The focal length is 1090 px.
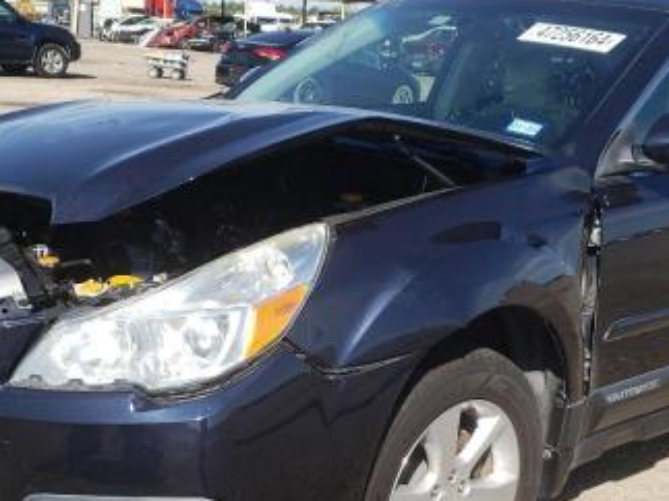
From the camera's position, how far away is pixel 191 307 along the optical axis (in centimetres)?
238

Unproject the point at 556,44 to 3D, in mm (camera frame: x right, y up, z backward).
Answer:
(724, 672, -3578)

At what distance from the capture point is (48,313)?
2.47m

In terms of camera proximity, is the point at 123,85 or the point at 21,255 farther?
the point at 123,85

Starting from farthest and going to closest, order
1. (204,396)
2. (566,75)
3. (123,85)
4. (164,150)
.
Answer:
(123,85) > (566,75) > (164,150) > (204,396)

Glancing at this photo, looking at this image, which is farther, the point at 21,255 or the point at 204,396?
the point at 21,255

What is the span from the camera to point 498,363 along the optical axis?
9.31 ft

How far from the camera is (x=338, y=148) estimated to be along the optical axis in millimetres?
3108

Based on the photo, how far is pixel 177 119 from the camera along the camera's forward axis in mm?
3004

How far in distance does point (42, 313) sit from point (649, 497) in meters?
2.37

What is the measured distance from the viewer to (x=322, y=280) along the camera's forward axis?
7.96 feet

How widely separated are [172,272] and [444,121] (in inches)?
45.7

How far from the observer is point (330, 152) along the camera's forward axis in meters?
3.13

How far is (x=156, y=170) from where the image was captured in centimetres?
259

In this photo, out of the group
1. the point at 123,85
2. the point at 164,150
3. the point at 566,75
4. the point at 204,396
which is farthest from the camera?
the point at 123,85

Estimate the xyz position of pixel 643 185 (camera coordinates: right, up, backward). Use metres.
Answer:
(0.92, 0.20, -3.24)

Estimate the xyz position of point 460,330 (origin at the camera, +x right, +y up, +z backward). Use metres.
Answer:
(0.31, -0.20, -2.70)

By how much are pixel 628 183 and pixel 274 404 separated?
143cm

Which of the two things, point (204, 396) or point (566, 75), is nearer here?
point (204, 396)

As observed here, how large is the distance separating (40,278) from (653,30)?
2038 millimetres

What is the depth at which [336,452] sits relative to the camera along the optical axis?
7.95 feet

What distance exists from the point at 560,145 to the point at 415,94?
28.0 inches

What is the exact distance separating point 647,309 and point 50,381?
5.96 feet
